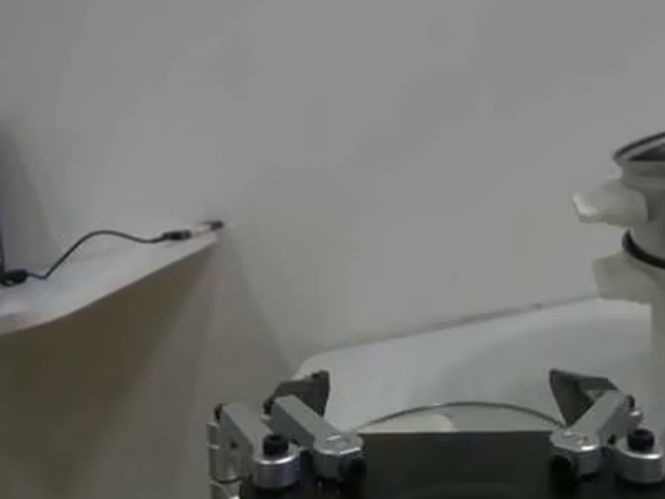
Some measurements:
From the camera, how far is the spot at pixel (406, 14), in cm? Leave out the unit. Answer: 69.1
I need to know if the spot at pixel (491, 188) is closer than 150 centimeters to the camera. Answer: yes
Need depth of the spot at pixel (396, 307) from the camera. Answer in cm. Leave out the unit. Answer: 78.5
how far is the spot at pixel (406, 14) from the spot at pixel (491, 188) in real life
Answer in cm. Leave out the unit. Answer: 24.8
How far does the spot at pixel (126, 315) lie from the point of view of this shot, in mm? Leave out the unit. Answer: 899
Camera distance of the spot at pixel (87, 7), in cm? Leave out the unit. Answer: 79.8
